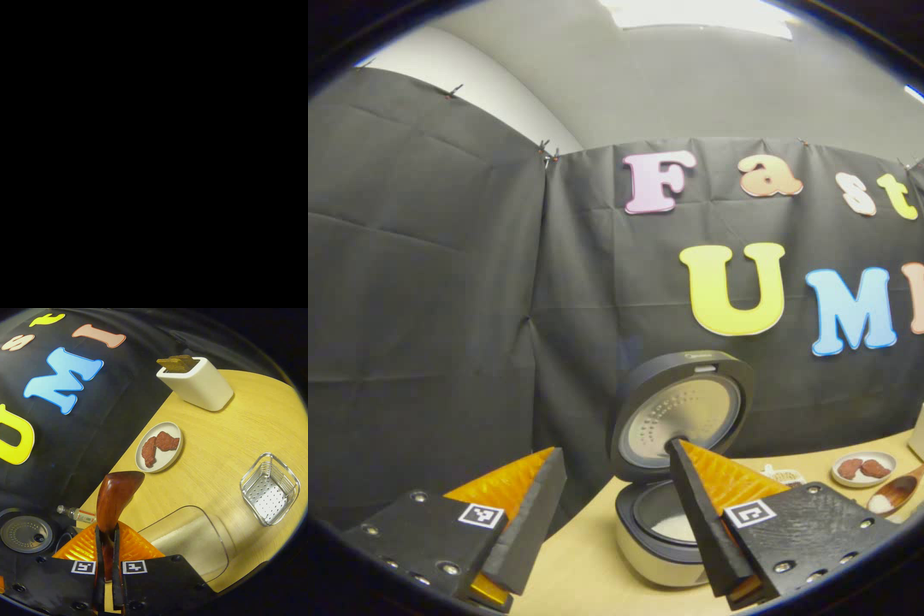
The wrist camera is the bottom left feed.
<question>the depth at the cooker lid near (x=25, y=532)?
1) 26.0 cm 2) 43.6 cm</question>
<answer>1</answer>
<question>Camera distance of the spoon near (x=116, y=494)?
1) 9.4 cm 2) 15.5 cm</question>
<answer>1</answer>
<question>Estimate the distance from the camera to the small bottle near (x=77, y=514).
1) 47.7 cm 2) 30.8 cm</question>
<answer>1</answer>
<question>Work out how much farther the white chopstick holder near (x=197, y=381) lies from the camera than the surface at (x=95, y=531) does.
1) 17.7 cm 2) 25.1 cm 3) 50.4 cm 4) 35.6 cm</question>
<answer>1</answer>
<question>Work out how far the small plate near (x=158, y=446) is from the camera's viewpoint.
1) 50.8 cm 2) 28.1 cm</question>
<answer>1</answer>
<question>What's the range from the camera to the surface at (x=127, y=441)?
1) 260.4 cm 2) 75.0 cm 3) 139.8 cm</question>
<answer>2</answer>
